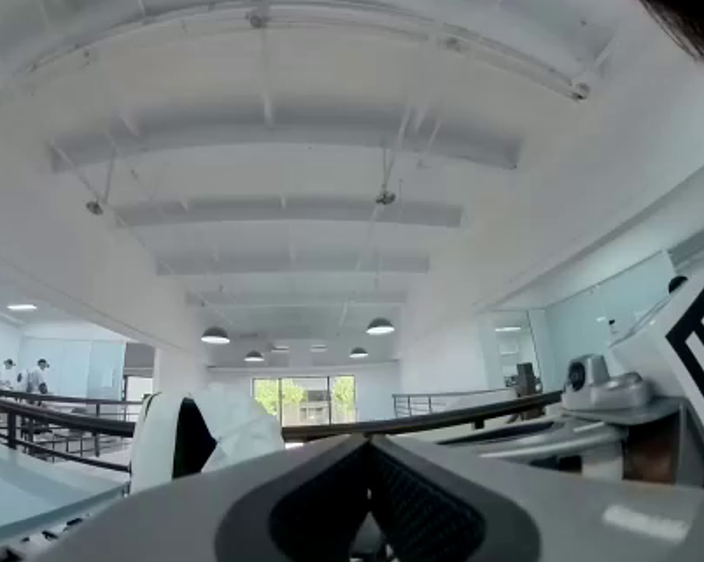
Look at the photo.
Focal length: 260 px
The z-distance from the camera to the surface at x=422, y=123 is 249.1 centimeters.
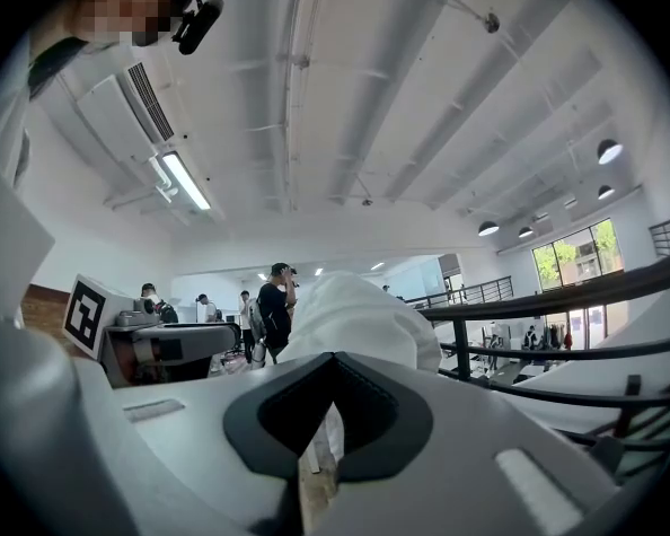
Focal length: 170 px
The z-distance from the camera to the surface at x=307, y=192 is 345.4 centimeters.
